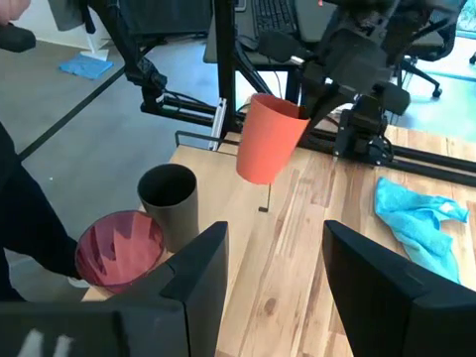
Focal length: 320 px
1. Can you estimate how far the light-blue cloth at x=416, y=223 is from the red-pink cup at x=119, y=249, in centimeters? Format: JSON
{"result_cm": 58.3}
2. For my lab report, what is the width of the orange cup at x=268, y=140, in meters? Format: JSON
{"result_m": 0.070}
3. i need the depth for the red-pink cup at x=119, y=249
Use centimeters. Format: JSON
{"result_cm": 34.7}
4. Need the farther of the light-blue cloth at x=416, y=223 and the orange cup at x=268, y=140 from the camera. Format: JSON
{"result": "light-blue cloth"}
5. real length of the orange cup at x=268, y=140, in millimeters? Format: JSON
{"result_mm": 114}
